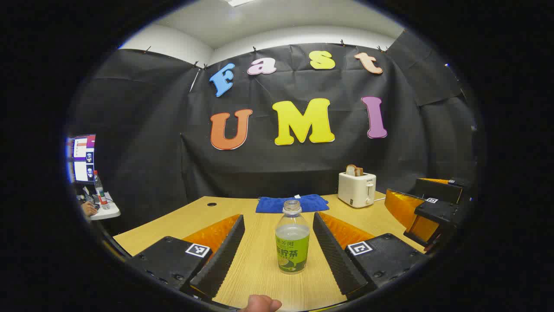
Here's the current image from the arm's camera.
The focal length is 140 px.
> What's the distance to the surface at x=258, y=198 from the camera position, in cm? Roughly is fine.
Roughly 77 cm from the viewpoint.
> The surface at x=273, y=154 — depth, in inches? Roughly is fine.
About 30 in.
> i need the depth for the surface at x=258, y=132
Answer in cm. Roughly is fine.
78 cm from the camera.
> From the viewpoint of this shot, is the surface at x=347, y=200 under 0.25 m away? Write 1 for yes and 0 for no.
0
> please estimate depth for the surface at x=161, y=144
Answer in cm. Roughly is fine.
Looks like 66 cm.
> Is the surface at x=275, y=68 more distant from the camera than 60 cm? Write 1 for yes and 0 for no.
1
